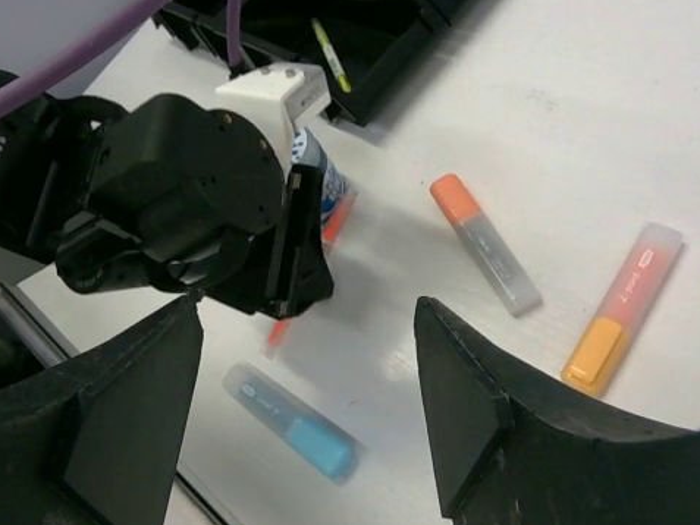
Estimate depth: pixel <226, 483>. [centimeters]
Answer: 40.8 centimeters
Estimate depth: pixel <363, 118>. [centimeters]
Answer: 47.5 centimeters
Estimate depth: pixel <565, 88>. [centimeters]
Answer: 45.1 centimeters
Estimate depth: pixel <599, 310>. [centimeters]
Answer: 35.8 centimeters
Estimate depth: pixel <539, 115>. [centimeters]
Answer: 44.9 centimeters
Estimate depth: pixel <539, 480>. [centimeters]
Answer: 6.5 centimeters
What is the distance between pixel <565, 88> and pixel <539, 480>, measured point to point, in centimeters?
Answer: 44.4 centimeters
What depth would a depth sensor at the camera report for pixel <495, 210>, in centimeters?
Answer: 42.6 centimeters
